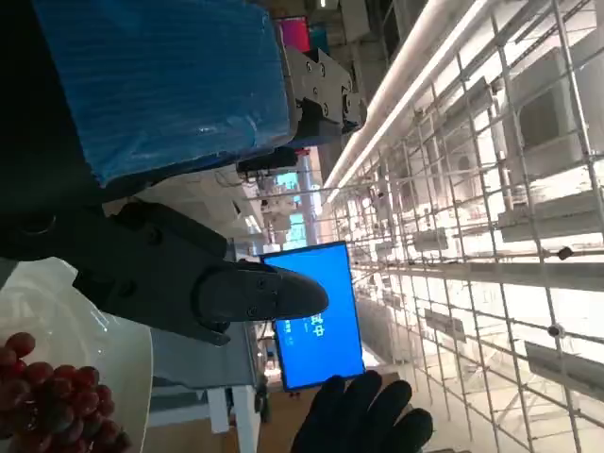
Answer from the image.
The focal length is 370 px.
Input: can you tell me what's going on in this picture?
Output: it's a sideways-looking view from a gripper camera in a bright indoor space with a metal grid, showing some fruit on a dish, a lit display and a dark gripper up close.
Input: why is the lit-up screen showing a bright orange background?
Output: it isn't orange, the screen's background is blue.
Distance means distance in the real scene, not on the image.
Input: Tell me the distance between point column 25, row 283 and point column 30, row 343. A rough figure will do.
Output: 6cm
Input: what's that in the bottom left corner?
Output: that's a bunch of red grapes on a white plate.
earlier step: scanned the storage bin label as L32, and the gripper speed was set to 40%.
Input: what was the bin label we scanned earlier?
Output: the bin label was L32.
